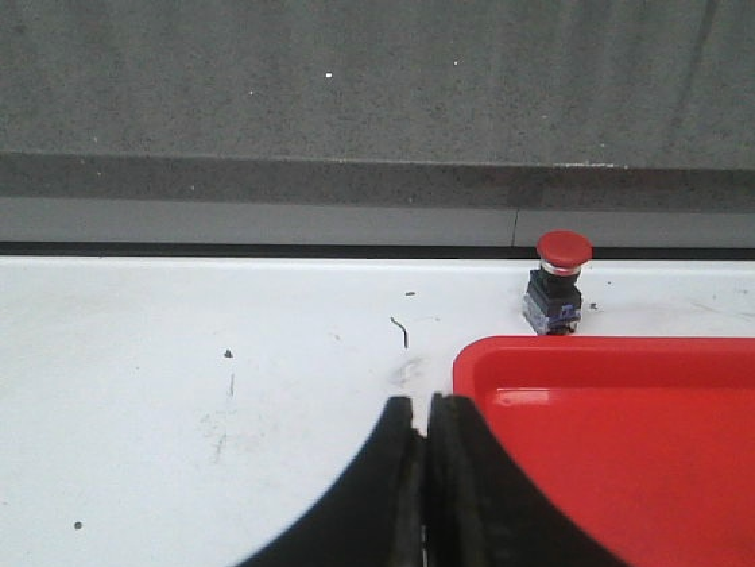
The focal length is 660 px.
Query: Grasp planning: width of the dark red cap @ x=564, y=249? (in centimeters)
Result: About 3.8cm.
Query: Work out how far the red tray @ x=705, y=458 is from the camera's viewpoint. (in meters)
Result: Estimated at 0.420m.
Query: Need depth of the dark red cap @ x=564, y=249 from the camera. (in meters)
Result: Depth: 0.461m.
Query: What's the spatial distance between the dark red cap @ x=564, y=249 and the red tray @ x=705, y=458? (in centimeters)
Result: It comes to 16.2cm.
